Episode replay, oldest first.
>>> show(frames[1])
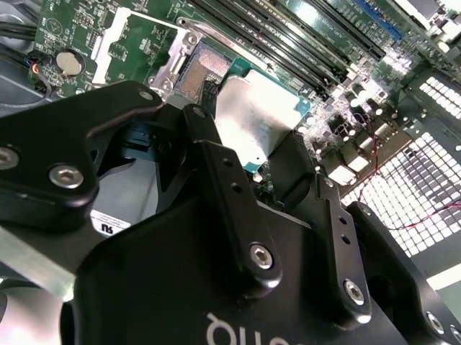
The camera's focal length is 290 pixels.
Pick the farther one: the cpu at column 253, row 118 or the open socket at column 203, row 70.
The open socket is farther.
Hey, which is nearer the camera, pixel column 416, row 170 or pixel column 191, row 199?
pixel column 191, row 199
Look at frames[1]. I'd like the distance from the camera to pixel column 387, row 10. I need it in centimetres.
Close to 17.2 centimeters.
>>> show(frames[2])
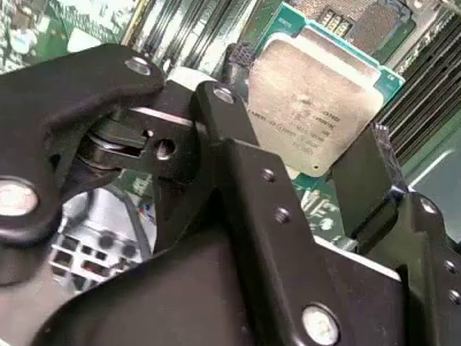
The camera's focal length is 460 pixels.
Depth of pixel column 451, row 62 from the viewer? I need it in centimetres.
It's 21.8 centimeters away.
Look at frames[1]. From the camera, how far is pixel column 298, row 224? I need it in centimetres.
Its depth is about 9.7 centimeters.
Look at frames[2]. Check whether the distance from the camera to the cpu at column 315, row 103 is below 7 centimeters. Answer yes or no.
no
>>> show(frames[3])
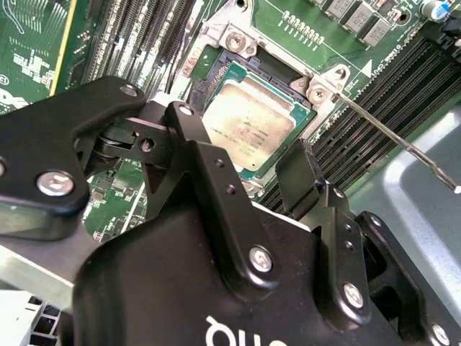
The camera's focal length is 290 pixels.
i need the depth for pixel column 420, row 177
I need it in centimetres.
Maybe 15.5 centimeters.
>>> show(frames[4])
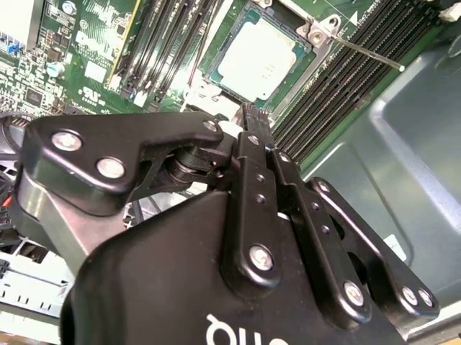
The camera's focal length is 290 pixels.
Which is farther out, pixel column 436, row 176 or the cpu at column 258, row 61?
the cpu at column 258, row 61
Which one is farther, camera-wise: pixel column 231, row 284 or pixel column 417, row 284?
Probably pixel column 417, row 284.
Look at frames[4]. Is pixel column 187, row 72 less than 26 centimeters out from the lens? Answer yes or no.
yes
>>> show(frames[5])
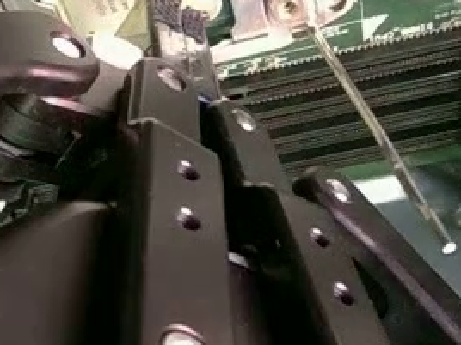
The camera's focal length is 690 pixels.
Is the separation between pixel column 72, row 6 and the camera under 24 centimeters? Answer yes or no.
yes
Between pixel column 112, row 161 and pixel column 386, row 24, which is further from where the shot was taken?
That would be pixel column 386, row 24.
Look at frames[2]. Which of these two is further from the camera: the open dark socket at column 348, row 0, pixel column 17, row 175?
The open dark socket at column 348, row 0 lies farther out.
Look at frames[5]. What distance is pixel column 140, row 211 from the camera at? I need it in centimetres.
About 8.5 centimeters.
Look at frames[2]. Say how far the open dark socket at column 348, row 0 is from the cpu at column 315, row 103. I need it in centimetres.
The distance is about 8.1 centimeters.
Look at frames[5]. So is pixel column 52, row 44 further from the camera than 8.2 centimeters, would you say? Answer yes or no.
yes
